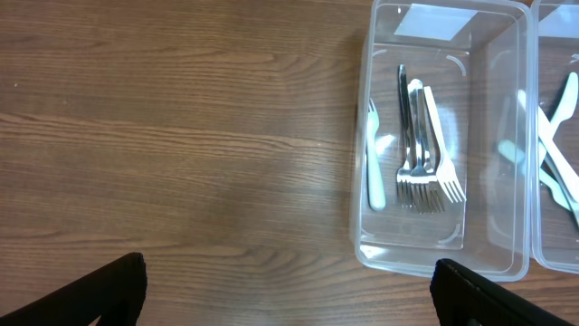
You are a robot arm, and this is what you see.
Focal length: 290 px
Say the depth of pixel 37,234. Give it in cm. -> 41.2 cm
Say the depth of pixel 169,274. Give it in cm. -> 40.5 cm
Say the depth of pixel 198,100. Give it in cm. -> 43.1 cm
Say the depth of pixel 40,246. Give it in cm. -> 41.0 cm
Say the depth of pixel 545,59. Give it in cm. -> 43.1 cm
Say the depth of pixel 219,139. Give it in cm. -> 42.4 cm
